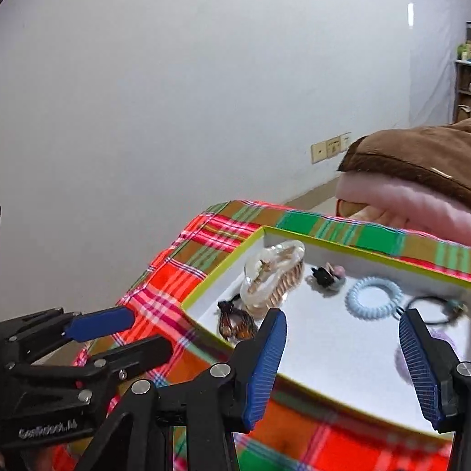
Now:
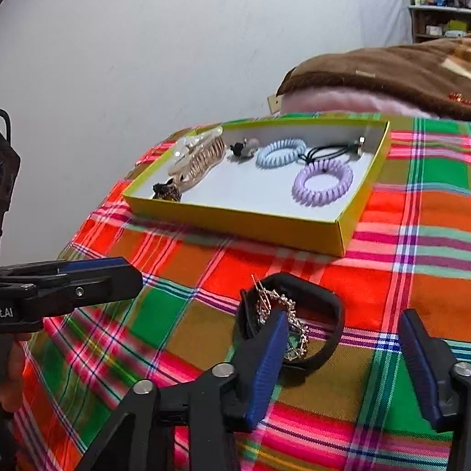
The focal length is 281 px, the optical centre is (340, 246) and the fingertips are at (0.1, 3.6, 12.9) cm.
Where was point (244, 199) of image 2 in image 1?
[340, 360]
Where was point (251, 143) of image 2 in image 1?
[337, 272]
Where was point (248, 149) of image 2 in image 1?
[335, 282]
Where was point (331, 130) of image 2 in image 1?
[429, 282]
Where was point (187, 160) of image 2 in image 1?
[267, 291]
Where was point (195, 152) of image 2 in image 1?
[276, 276]
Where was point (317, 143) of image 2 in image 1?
[413, 292]
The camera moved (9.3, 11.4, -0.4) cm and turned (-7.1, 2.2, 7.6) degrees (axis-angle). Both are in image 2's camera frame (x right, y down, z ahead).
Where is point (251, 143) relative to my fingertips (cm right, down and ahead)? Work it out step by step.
Match in image 1: (337, 272)
Lens distortion: too large to triangulate
Depth ≈ 30.3 cm
Right of the camera ≈ -10.5 cm
Down from the camera ≈ -12.1 cm
Offset = (right, down, depth) - fingertips = (-10.5, -12.1, 30.3) - (0.1, 3.6, 12.9) = (-10.6, -15.7, 17.4) cm
Between the fingers? no
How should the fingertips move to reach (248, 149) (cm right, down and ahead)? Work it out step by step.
Match in image 1: (335, 282)
Lens distortion: too large to triangulate
Depth ≈ 29.1 cm
Right of the camera ≈ -10.4 cm
Down from the camera ≈ -10.9 cm
Offset = (right, down, depth) - fingertips = (-10.4, -10.9, 29.1) - (0.1, 3.6, 12.9) = (-10.5, -14.5, 16.2) cm
Between the fingers? no
